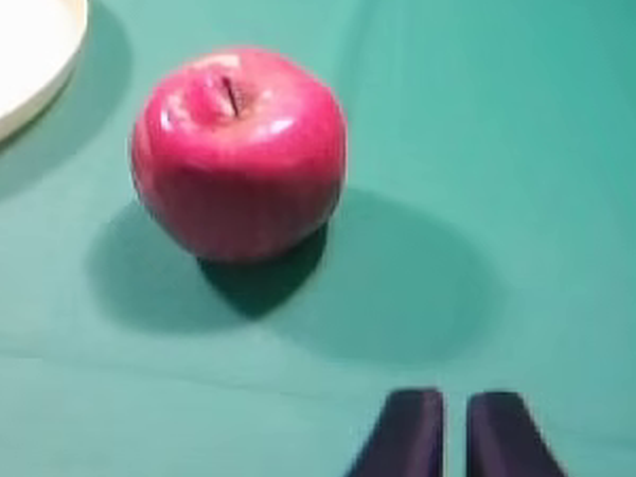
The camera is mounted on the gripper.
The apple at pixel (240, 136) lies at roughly 36.2 cm from the camera.
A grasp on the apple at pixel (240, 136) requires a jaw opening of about 7.6 cm.
